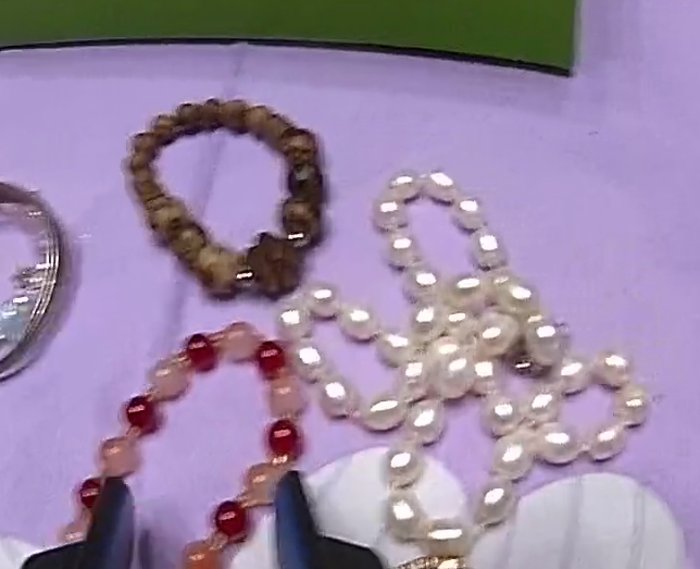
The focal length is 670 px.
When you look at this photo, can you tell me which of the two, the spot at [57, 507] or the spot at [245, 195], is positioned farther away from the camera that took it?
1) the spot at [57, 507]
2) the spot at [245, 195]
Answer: 2
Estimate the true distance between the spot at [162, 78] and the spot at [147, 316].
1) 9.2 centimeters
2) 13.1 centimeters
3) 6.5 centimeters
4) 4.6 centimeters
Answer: 1
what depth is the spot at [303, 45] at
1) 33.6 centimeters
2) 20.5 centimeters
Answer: 2
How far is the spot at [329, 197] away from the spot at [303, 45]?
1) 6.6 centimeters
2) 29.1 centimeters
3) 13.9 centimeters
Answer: 1
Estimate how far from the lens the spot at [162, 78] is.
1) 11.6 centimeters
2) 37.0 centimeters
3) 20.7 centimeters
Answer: 3
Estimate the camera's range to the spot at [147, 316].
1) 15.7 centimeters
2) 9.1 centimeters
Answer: 1
